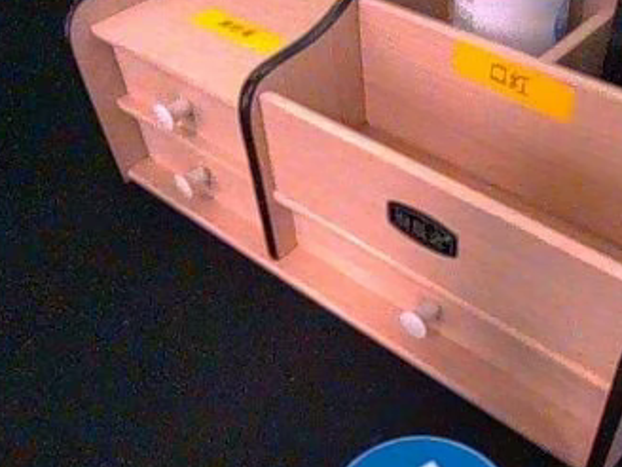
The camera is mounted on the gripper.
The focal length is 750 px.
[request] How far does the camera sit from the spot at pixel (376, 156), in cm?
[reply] Approximately 25.0cm.
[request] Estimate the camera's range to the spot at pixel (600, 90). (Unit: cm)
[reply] Approximately 23.7cm.
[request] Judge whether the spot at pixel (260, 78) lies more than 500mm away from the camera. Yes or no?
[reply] No.
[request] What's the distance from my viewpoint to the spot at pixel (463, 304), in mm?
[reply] Approximately 260mm.
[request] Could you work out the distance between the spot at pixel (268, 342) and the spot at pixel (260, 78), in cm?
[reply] Approximately 10.7cm.
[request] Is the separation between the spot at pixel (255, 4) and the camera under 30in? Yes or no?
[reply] Yes.
